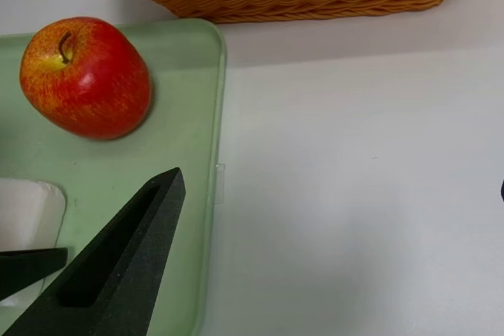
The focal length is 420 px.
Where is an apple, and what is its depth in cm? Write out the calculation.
Location: (85, 83)
Endpoints: (62, 128), (113, 26)
Apparent span = √((113 − 62)² + (128 − 26)²) = 114 px
True span ≈ 7.5 cm
Distance from the camera = focal length × true span / apparent span = 420 × 7.5 / 114 = 27.6 cm
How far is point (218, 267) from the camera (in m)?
0.274
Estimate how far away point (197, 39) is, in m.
0.339
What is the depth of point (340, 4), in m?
0.317
